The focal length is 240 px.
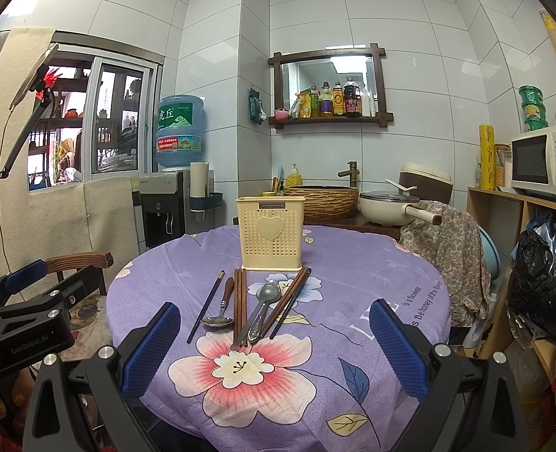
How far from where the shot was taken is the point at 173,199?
1022mm

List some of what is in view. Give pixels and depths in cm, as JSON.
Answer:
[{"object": "cream utensil holder", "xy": [271, 237], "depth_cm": 48.6}, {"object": "metal spoon", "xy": [263, 310], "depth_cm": 33.9}, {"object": "purple flowered tablecloth", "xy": [353, 283], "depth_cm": 41.5}, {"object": "single dark chopstick", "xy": [206, 306], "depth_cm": 35.0}]

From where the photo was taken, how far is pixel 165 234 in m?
1.12

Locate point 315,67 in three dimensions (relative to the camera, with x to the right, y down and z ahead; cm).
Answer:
(24.3, -103.4, 127.2)

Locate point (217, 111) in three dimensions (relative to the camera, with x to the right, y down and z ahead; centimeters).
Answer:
(-32.7, -63.1, 115.6)

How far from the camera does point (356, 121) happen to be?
47.82 inches

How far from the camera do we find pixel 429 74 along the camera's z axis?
988mm

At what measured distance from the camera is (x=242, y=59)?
1.08 meters

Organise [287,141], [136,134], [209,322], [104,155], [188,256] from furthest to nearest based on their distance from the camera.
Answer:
[287,141], [136,134], [104,155], [188,256], [209,322]

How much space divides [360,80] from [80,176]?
5.371 ft

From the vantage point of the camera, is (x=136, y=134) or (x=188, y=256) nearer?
(x=188, y=256)

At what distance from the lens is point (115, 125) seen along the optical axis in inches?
40.01

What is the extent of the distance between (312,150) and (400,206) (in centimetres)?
73.7

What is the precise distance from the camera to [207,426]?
0.16 m

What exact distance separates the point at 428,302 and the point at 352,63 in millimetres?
1454

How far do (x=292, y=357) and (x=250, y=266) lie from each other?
28.5 centimetres

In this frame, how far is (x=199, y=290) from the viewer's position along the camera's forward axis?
0.41m

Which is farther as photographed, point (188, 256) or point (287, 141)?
point (287, 141)
